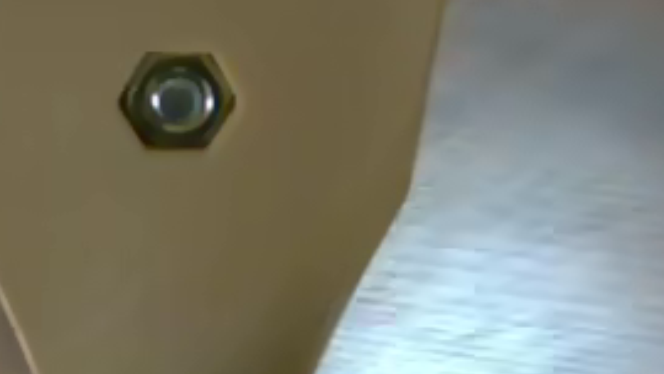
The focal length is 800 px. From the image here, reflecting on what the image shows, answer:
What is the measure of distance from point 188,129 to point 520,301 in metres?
0.090

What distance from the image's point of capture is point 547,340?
139mm

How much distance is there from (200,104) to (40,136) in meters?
0.011

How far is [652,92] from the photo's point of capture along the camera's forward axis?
0.122 metres

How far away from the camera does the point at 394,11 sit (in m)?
0.059

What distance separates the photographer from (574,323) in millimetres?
138

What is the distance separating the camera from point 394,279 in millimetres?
131

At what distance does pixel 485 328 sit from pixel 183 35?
0.096 meters

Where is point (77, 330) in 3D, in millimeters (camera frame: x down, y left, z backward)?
(11, 20, -60)

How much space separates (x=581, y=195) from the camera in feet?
0.420

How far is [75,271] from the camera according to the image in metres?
0.057

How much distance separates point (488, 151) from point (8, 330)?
82mm

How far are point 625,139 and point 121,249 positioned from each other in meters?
0.088

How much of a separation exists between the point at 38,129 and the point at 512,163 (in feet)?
0.280

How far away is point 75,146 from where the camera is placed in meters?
0.053

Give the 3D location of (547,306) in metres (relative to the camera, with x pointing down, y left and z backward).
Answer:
(0.019, -0.033, -0.136)

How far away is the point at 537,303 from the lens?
13.6 centimetres

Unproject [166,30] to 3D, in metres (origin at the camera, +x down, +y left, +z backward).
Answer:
(-0.010, 0.011, -0.053)
